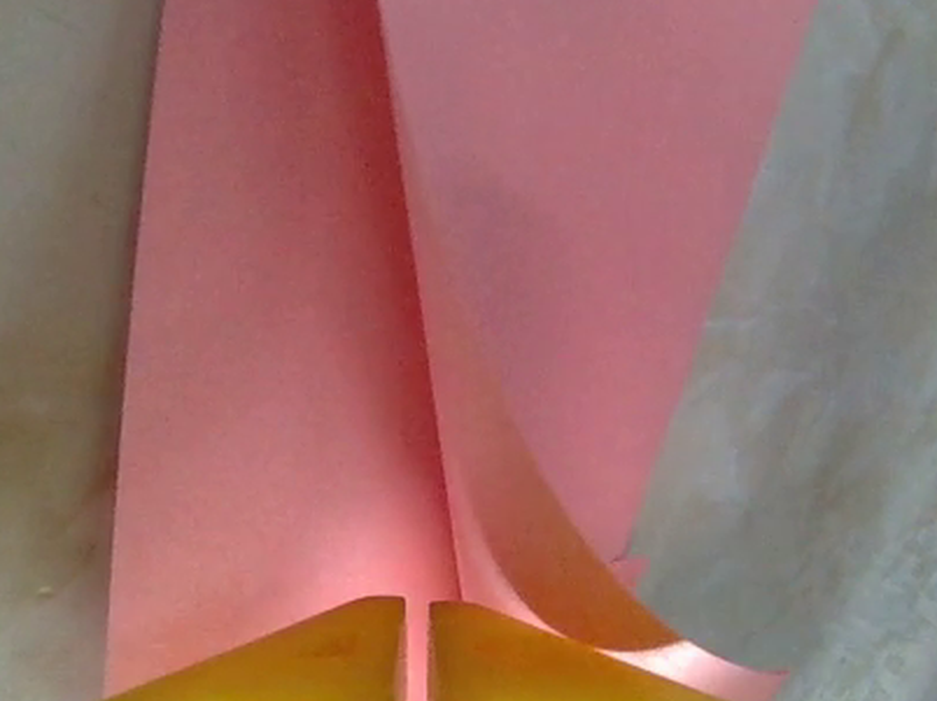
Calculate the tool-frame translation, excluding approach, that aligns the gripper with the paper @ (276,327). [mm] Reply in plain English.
Aligning the claw with the paper @ (276,327) in the gripper frame takes 13 mm to the left and 33 mm up.
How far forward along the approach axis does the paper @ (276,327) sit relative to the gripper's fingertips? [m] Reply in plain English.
The along-axis distance from the fingertips to the paper @ (276,327) works out to 0.007 m.
